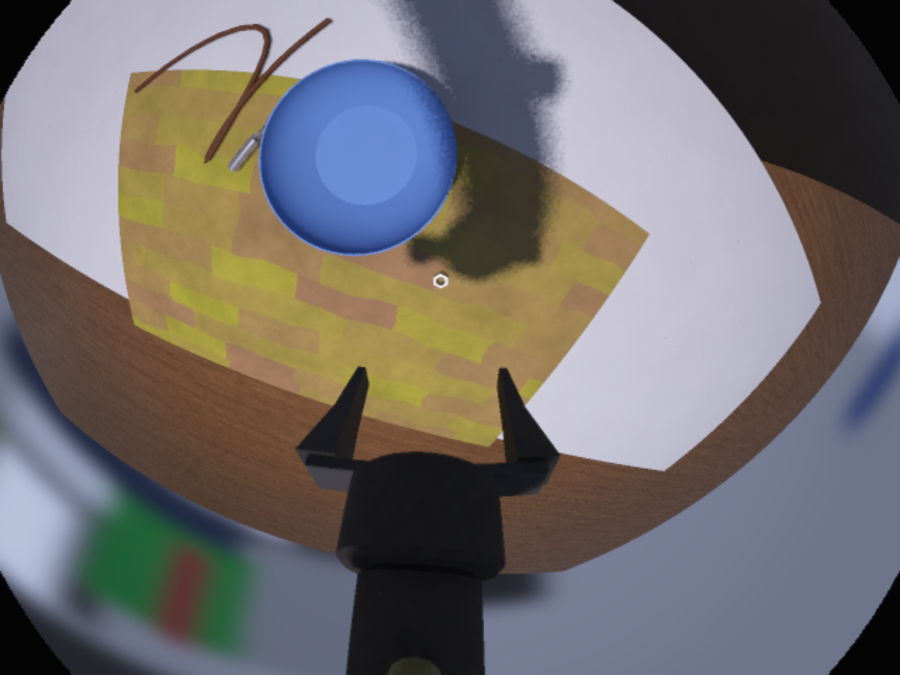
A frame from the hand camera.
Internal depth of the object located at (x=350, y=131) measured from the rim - 4.2 cm
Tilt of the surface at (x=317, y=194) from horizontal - 40 degrees
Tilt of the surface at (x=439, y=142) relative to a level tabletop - 51 degrees
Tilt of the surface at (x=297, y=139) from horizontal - 45 degrees
